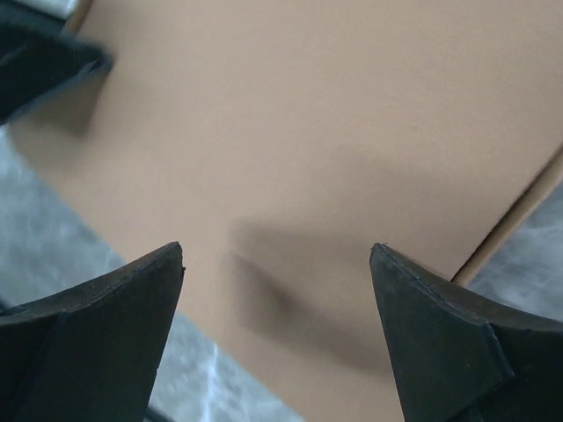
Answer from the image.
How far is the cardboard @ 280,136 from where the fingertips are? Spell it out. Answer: six centimetres
